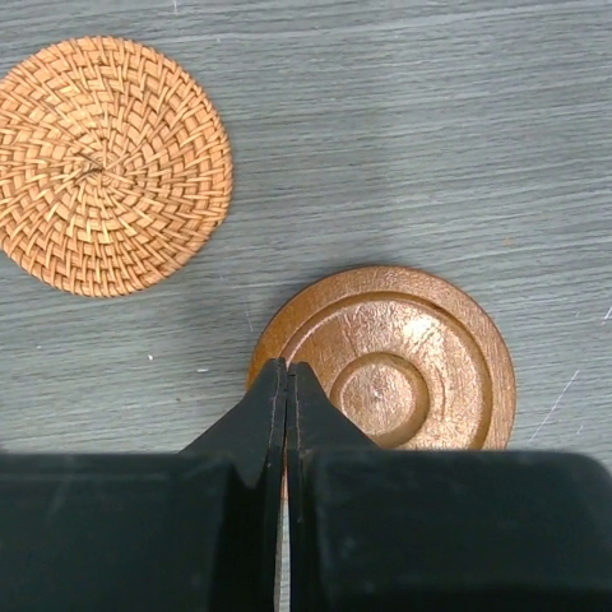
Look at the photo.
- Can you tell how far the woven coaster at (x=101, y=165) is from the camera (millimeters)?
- 190 mm
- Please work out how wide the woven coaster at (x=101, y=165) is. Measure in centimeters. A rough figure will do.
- 10 cm
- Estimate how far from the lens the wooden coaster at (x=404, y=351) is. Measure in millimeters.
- 200 mm
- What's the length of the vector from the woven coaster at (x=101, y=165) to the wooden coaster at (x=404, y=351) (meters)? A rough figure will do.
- 0.14 m
